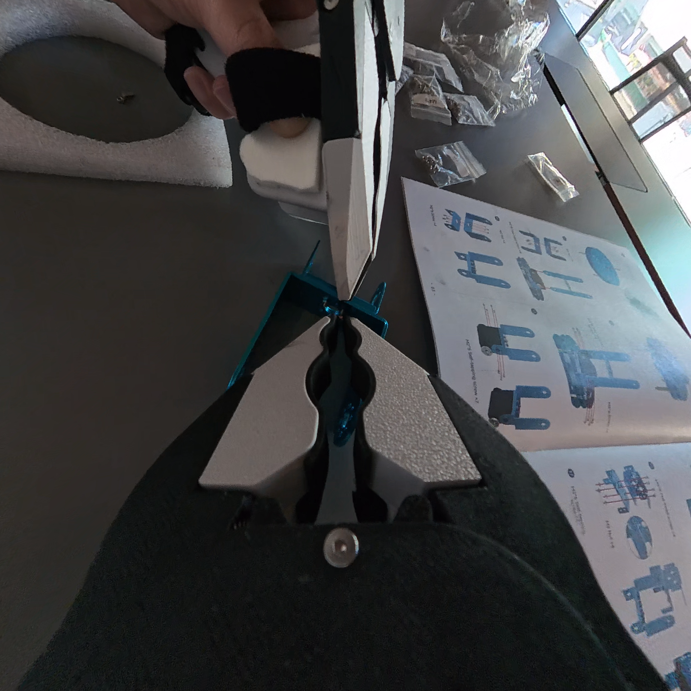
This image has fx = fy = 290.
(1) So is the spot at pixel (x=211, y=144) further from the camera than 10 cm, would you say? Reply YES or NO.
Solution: YES
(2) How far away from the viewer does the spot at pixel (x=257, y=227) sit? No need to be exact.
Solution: 17 cm
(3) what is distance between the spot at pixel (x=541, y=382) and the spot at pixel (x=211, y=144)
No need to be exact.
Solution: 25 cm
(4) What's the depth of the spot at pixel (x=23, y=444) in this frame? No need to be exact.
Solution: 11 cm
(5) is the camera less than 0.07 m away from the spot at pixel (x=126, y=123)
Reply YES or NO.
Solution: NO
